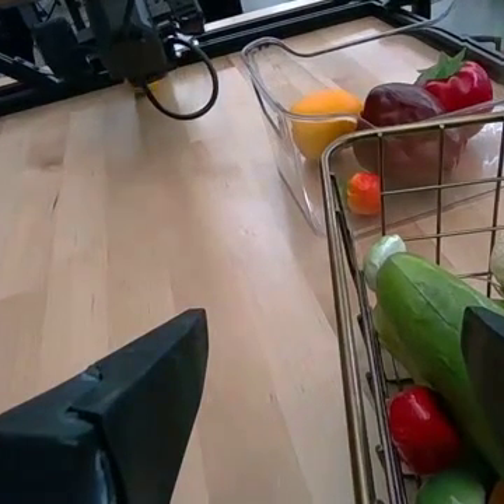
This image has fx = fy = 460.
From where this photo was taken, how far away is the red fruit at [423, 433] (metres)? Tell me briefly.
The z-distance from the camera to the red fruit at [423, 433] is 0.178 m.
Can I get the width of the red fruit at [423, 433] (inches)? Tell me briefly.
The breadth of the red fruit at [423, 433] is about 0.9 in.
